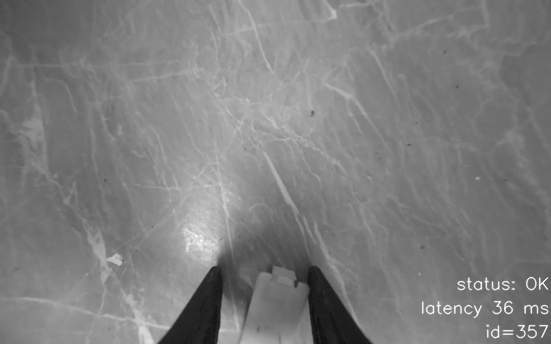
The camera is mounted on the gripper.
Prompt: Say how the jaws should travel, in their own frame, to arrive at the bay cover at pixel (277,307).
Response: right 0.5 centimeters / down 1.2 centimeters / back 0.7 centimeters

